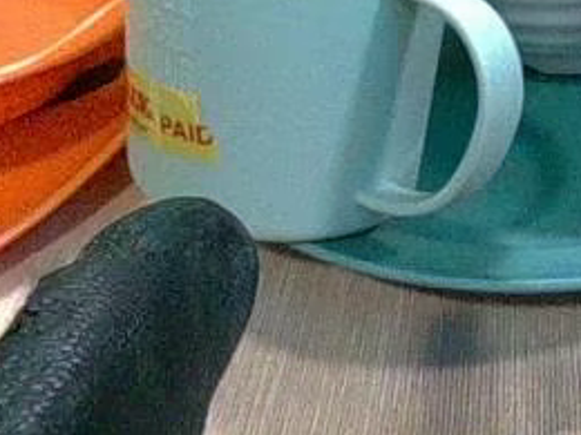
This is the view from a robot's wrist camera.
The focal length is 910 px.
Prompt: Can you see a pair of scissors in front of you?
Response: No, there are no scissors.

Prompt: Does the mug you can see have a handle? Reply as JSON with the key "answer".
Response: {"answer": "yes"}

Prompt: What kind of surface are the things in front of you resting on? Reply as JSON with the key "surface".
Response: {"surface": "wood-grain tabletop"}

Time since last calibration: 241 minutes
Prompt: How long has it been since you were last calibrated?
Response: It has been 241 minutes since my last calibration.

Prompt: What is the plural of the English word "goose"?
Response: The plural of "goose" is "geese".

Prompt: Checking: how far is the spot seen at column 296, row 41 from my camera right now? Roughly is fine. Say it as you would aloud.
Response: nineteen centimetres

